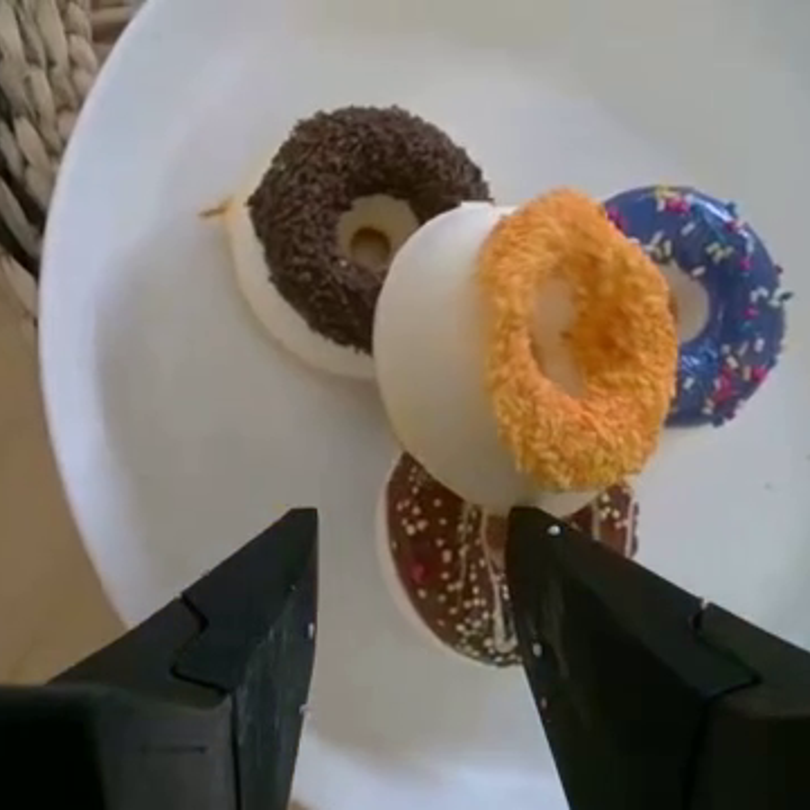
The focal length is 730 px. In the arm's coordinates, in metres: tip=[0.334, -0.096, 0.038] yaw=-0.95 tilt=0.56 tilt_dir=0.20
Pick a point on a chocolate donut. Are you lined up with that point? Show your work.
Chocolate donut: at (444, 538)
Where the gripper would land: (337, 537)
Gap right in the image: about 0.016 m
Gap up in the image: about 0.000 m
Image right, in the arm's axes = (cos(yaw), sin(yaw)) = (cos(-0.95), sin(-0.95)) = (0.582, -0.813)
Image up, in the arm's axes = (-sin(yaw), cos(yaw)) = (0.813, 0.582)
Move = gap right * image right + gap up * image up = 0.016 * (0.582, -0.813) + 0.000 * (0.813, 0.582) = (0.009, -0.013) m
Goal = tip + move = (0.334, -0.096) + (0.009, -0.013) = (0.343, -0.109) m
Distance to move = sqrt(0.009^2 + (-0.013)^2) = 0.016 m
Lined up (within 0.02 m)? 0.016 < 0.02, so yes
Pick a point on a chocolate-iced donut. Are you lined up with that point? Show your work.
Chocolate-iced donut: at (370, 172)
Where the gripper would land: (337, 537)
Gap right in the image: about 0.002 m
Gap up in the image: about 0.064 m
Image right, in the arm's axes = (cos(yaw), sin(yaw)) = (cos(-0.95), sin(-0.95)) = (0.582, -0.813)
Image up, in the arm's axes = (-sin(yaw), cos(yaw)) = (0.813, 0.582)
Move = gap right * image right + gap up * image up = 0.002 * (0.582, -0.813) + 0.064 * (0.813, 0.582) = (0.053, 0.036) m
Goal = tip + move = (0.334, -0.096) + (0.053, 0.036) = (0.387, -0.060) m
Distance to move = sqrt(0.053^2 + 0.036^2) = 0.064 m
Lined up (within 0.02 m)? 0.064 >= 0.02, so no
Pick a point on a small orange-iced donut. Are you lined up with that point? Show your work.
Small orange-iced donut: at (579, 424)
Where the gripper would land: (337, 537)
Gap right in the image: about 0.023 m
Gap up in the image: about 0.017 m
Image right, in the arm's axes = (cos(yaw), sin(yaw)) = (cos(-0.95), sin(-0.95)) = (0.582, -0.813)
Image up, in the arm's axes = (-sin(yaw), cos(yaw)) = (0.813, 0.582)
Move = gap right * image right + gap up * image up = 0.023 * (0.582, -0.813) + 0.017 * (0.813, 0.582) = (0.027, -0.009) m
Goal = tip + move = (0.334, -0.096) + (0.027, -0.009) = (0.361, -0.105) m
Distance to move = sqrt(0.027^2 + (-0.009)^2) = 0.028 m
Lined up (within 0.02 m)? 0.028 >= 0.02, so no
